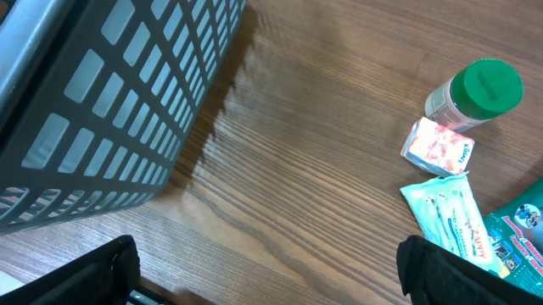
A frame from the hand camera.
Question: Where does the teal packet located at <439, 199> sit, left or right, with respect to the gripper?
Answer: Right.

Question: how far ahead along the gripper direction is the teal packet located at <439, 199>
Answer: Approximately 20 centimeters.

